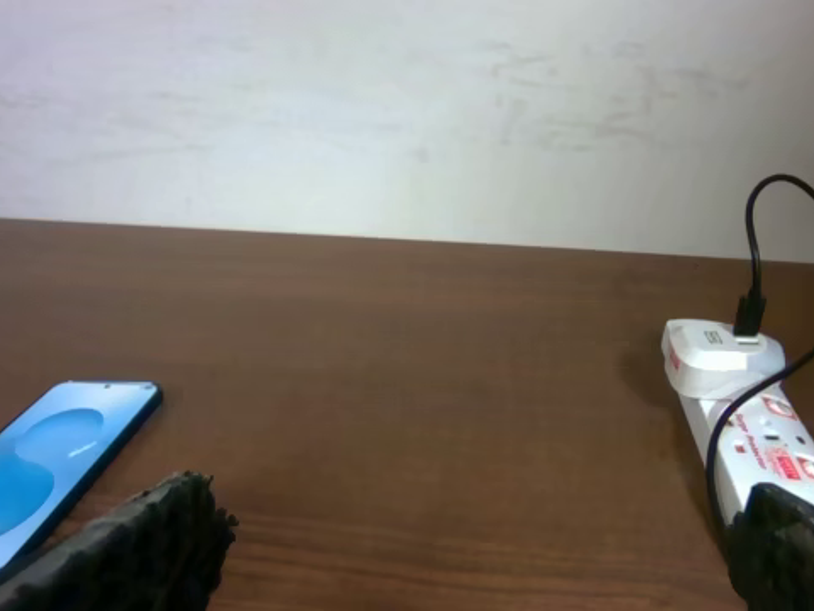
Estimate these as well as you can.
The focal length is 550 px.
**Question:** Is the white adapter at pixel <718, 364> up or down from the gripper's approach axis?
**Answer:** Down.

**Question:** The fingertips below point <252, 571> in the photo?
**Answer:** No.

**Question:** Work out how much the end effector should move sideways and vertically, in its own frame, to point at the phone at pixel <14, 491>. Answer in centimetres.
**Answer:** Left by 25.1 cm, down by 14.2 cm.

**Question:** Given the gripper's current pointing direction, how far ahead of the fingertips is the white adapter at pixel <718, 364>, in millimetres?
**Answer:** Approximately 227 mm.

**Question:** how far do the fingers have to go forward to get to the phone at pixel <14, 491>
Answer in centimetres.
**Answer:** Approximately 15.0 cm.

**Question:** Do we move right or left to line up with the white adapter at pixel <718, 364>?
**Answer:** Right.

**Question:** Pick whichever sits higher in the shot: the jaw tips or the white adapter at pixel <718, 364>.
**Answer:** The white adapter at pixel <718, 364>.

